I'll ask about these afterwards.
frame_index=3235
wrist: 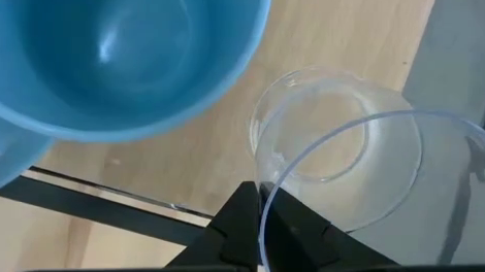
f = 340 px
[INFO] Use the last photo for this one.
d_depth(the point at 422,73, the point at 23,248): 0.962 m.
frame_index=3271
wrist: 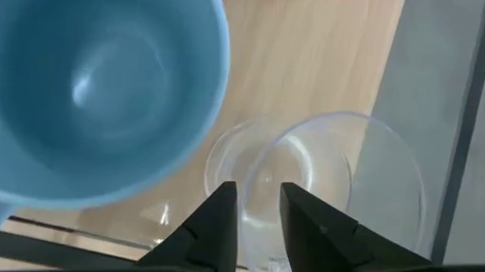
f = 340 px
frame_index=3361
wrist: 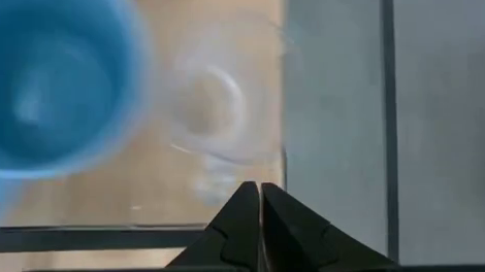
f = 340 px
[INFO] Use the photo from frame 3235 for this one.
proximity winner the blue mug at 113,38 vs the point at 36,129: The point at 36,129.
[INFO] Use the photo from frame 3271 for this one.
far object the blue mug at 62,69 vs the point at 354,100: The point at 354,100.
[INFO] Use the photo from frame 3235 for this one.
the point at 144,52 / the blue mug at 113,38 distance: 0.017 m.
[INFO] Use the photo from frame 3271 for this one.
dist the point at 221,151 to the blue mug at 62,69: 0.092 m.
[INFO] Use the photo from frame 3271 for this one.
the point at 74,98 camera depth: 0.164 m.
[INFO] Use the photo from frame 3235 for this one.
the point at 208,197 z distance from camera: 0.187 m.
